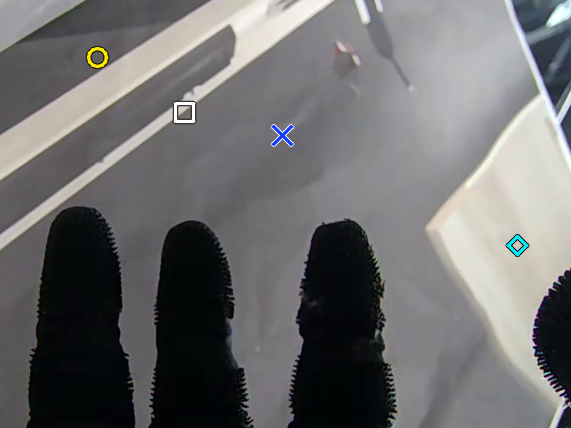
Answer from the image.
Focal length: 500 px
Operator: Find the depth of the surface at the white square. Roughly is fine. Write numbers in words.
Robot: sixty-six centimetres
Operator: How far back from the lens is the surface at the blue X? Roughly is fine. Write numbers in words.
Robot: seventy-six centimetres
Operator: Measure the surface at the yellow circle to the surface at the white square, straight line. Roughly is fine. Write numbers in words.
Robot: thirteen centimetres
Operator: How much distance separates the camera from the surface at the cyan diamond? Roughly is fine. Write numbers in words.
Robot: one hundred sixteen centimetres
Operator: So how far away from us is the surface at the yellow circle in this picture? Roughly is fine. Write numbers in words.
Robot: fifty-eight centimetres
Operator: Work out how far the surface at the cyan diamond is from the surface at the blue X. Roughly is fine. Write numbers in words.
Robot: sixty-six centimetres
